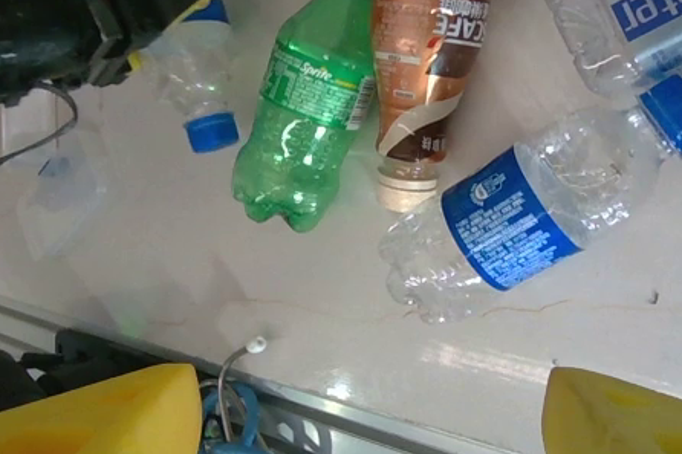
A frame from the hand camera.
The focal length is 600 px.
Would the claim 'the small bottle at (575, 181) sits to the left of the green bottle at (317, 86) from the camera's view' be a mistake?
yes
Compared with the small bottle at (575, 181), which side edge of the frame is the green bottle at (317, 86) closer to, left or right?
left
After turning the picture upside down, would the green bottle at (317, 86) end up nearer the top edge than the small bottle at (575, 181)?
no
